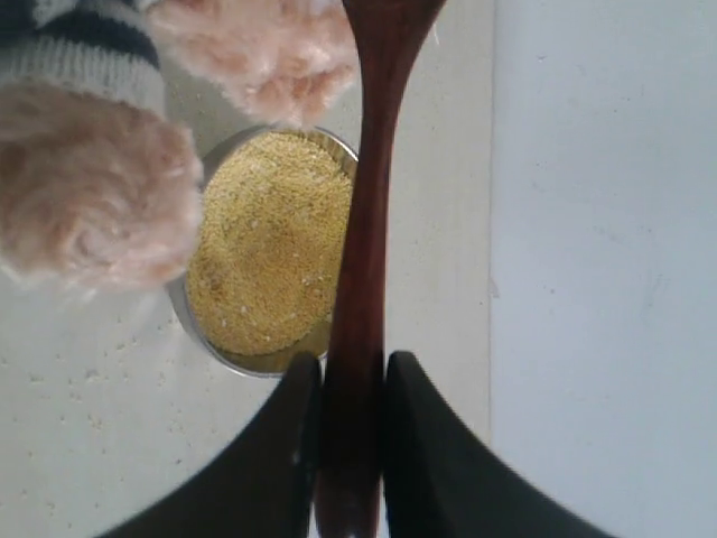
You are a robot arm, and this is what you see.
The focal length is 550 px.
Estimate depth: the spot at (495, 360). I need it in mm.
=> Around 586 mm
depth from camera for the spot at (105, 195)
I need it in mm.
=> Around 124 mm
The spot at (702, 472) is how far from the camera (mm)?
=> Around 450 mm
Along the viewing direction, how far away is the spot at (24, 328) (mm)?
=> Around 273 mm
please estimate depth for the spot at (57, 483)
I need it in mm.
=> Around 295 mm
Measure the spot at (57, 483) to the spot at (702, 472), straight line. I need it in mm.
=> Around 469 mm
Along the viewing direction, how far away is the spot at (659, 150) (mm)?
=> Around 428 mm
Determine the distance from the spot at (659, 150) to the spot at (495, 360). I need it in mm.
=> Around 264 mm
